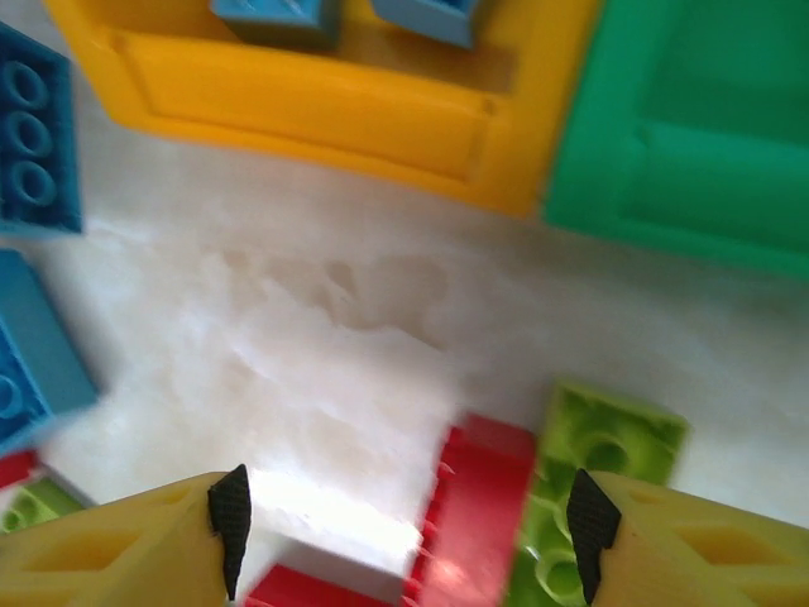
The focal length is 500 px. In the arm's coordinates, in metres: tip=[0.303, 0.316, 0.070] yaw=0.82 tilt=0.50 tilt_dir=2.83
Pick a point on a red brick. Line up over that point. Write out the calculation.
Red brick: pixel (487, 493)
Where the gripper would land: (439, 443)
Gap right in the image: about 0.012 m
Gap up in the image: about -0.009 m
Image right, in the arm's axes = (cos(yaw), sin(yaw)) = (cos(0.82), sin(0.82)) = (0.682, 0.731)
Image up, in the arm's axes = (-sin(yaw), cos(yaw)) = (-0.731, 0.682)
Move = gap right * image right + gap up * image up = 0.012 * (0.682, 0.731) + (-0.009) * (-0.731, 0.682) = (0.015, 0.003) m
Goal = tip + move = (0.303, 0.316) + (0.015, 0.003) = (0.318, 0.319) m
Distance to move = sqrt(0.015^2 + 0.003^2) = 0.015 m
Lined up before the move (within 0.02 m)? 0.015 < 0.02, so yes
